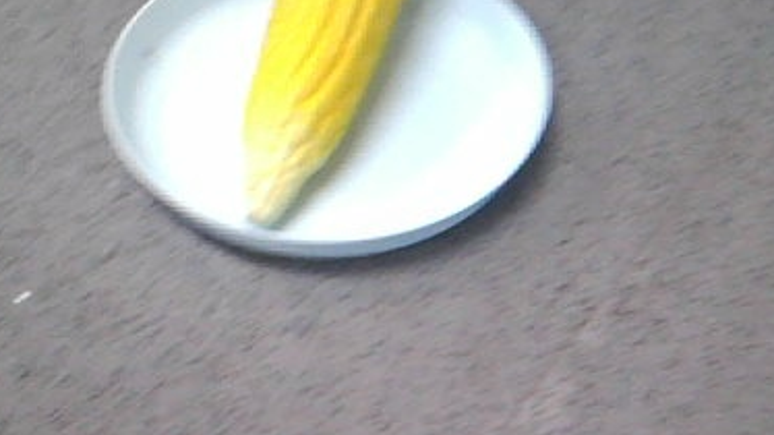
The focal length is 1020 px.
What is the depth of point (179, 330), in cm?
37.4
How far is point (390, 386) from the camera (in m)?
0.365
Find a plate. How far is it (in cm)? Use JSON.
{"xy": [454, 114], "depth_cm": 44.1}
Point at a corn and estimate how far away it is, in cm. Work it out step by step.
Location: (340, 1)
Edge pixels: (266, 32), (374, 68)
Span in pixels = √((374 − 266)² + (68 − 32)²) = 114 px
Real span ≈ 4.5 cm
Depth = focal length × real span / span in pixels = 1020 × 4.5 / 114 = 40.3 cm
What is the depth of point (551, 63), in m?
0.469
